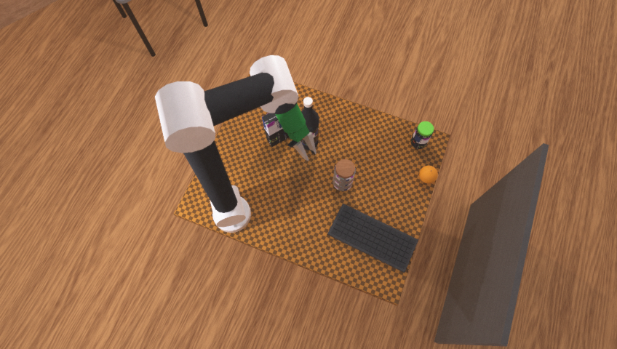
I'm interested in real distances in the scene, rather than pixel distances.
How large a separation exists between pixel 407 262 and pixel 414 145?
1.500ft

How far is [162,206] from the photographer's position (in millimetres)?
2183

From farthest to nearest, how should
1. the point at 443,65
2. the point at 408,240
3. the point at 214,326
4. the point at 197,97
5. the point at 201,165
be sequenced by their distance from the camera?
the point at 443,65 > the point at 214,326 > the point at 408,240 > the point at 201,165 > the point at 197,97

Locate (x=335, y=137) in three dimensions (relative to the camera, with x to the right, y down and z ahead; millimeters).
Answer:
(106, -147, 1645)

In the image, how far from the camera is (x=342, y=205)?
1526 mm

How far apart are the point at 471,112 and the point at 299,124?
156.6 centimetres

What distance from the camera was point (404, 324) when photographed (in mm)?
1955

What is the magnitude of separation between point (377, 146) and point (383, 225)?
0.323 m

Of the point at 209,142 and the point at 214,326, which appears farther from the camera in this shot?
the point at 214,326

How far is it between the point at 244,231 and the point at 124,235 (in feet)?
3.126

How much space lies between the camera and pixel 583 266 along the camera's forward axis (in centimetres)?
204.8

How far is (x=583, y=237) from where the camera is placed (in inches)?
82.75

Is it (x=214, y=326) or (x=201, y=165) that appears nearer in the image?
(x=201, y=165)

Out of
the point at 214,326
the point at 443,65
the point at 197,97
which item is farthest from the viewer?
the point at 443,65

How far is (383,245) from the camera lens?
1.467 metres

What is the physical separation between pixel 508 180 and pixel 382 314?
2.763 feet

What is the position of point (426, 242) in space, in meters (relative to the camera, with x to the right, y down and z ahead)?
(0.602, 0.346, 2.100)

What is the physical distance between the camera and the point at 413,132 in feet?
5.415

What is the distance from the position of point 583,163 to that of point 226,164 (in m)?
1.935

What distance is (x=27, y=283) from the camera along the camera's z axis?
204.3 cm

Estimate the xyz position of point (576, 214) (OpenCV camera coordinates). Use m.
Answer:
(1.396, 0.206, 2.147)

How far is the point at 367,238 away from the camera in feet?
4.846

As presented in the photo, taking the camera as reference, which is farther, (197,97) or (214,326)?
(214,326)
